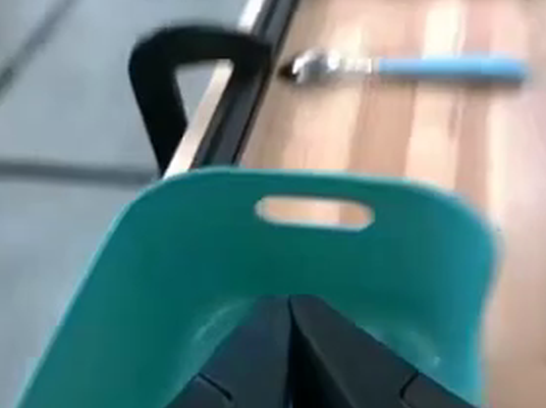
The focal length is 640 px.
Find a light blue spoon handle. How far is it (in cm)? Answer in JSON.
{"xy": [440, 67], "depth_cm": 39.6}
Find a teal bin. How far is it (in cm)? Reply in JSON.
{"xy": [197, 255], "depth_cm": 28.9}
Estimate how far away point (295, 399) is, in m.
0.091
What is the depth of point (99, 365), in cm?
24.3
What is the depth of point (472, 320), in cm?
22.7
